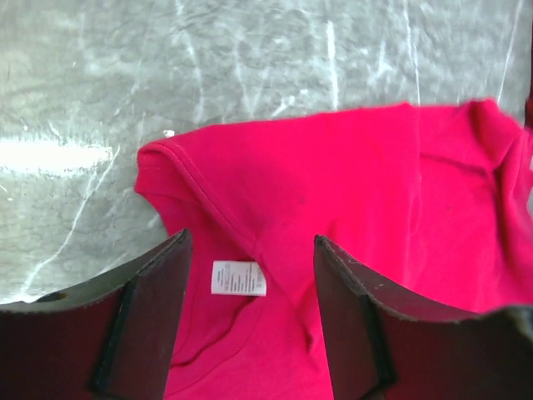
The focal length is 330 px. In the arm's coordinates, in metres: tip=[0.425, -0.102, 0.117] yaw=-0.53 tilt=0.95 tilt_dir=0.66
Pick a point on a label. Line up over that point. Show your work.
Label: pixel (241, 278)
Going straight down, the gripper lands at: (195, 223)
Gap right in the image ≈ 0.037 m
Gap up in the image ≈ -0.044 m
Image right, in the arm's axes = (cos(yaw), sin(yaw)) = (cos(-0.53), sin(-0.53)) = (0.863, -0.506)
Image up, in the arm's axes = (-sin(yaw), cos(yaw)) = (0.506, 0.863)
Move = gap right × image right + gap up × image up = 0.037 × (0.863, -0.506) + (-0.044) × (0.506, 0.863) = (0.010, -0.057) m
Target = tip + move = (0.425, -0.102) + (0.010, -0.057) = (0.435, -0.159) m
Length of the move = √(0.010² + (-0.057)²) = 0.058 m
Lined up already (within 0.02 m)? 0.058 ≥ 0.02, so no
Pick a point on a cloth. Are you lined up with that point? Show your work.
Cloth: pixel (384, 181)
Going straight down, the gripper lands at: (195, 223)
Gap right in the image ≈ 0.155 m
Gap up in the image ≈ 0.034 m
Image right, in the arm's axes = (cos(yaw), sin(yaw)) = (cos(-0.53), sin(-0.53)) = (0.863, -0.506)
Image up, in the arm's axes = (-sin(yaw), cos(yaw)) = (0.506, 0.863)
Move = gap right × image right + gap up × image up = 0.155 × (0.863, -0.506) + 0.034 × (0.506, 0.863) = (0.151, -0.049) m
Target = tip + move = (0.425, -0.102) + (0.151, -0.049) = (0.576, -0.151) m
Length of the move = √(0.151² + (-0.049)²) = 0.159 m
Lined up (within 0.02 m)? 0.159 ≥ 0.02, so no
